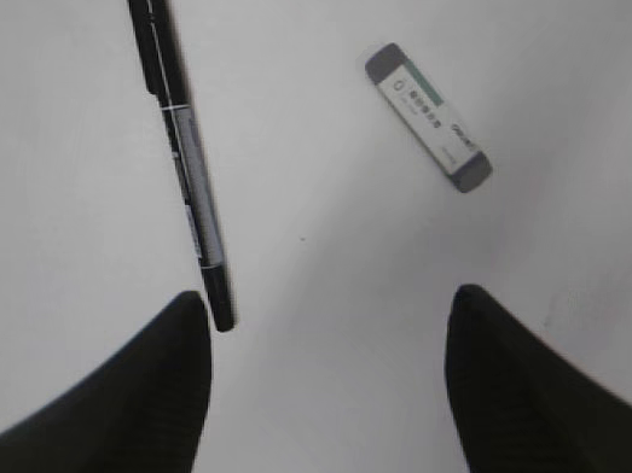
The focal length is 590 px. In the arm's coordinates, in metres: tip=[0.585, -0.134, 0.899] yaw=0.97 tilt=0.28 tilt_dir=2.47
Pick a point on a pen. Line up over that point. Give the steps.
Pen: pixel (164, 82)
Going straight down, the gripper lands at: (321, 231)
Gap right in the picture ~ -0.057 m
Gap up in the picture ~ 0.058 m
Picture right, in the arm's axes = (cos(yaw), sin(yaw)) = (cos(0.97), sin(0.97)) = (0.565, 0.825)
Picture up, in the arm's axes = (-sin(yaw), cos(yaw)) = (-0.825, 0.565)
Move = gap right * picture right + gap up * picture up = -0.057 * (0.565, 0.825) + 0.058 * (-0.825, 0.565) = (-0.080, -0.014) m
Goal = tip + move = (0.585, -0.134) + (-0.080, -0.014) = (0.505, -0.148) m
Distance to move = sqrt((-0.080)**2 + (-0.014)**2) = 0.081 m
Lined up to begin with (within 0.02 m)? 0.081 >= 0.02, so no
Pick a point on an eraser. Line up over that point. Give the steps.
Eraser: pixel (421, 106)
Going straight down, the gripper lands at: (321, 231)
Gap right in the picture ~ 0.038 m
Gap up in the picture ~ 0.049 m
Picture right, in the arm's axes = (cos(yaw), sin(yaw)) = (cos(0.97), sin(0.97)) = (0.565, 0.825)
Picture up, in the arm's axes = (-sin(yaw), cos(yaw)) = (-0.825, 0.565)
Move = gap right * picture right + gap up * picture up = 0.038 * (0.565, 0.825) + 0.049 * (-0.825, 0.565) = (-0.019, 0.059) m
Goal = tip + move = (0.585, -0.134) + (-0.019, 0.059) = (0.566, -0.075) m
Distance to move = sqrt((-0.019)**2 + 0.059**2) = 0.062 m
Lined up to begin with (within 0.02 m)? 0.062 >= 0.02, so no
